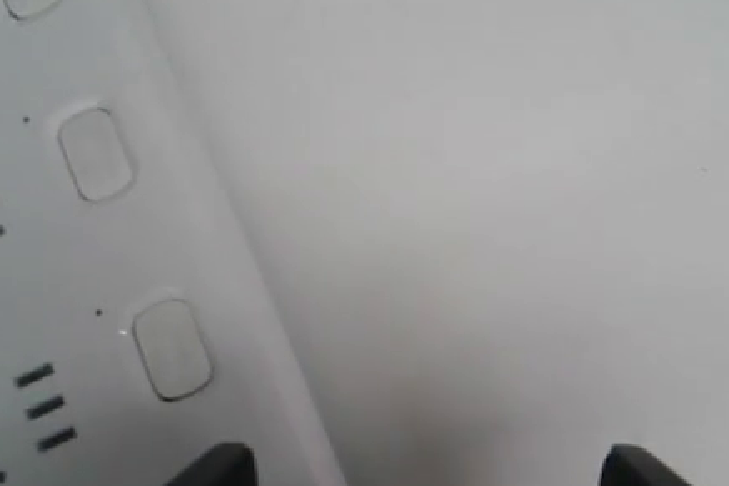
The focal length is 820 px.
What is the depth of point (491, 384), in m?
0.172
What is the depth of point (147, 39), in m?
0.177
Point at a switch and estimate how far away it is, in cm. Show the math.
Location: (167, 333)
Edges: (155, 304), (188, 395)
Size in the image = √((188 - 155)² + (395 - 304)²) = 97 px
Real size ≈ 1.8 cm
Distance = focal length · real size / size in the image = 820 · 1.8 / 97 = 15.2 cm
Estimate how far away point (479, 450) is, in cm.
17.0
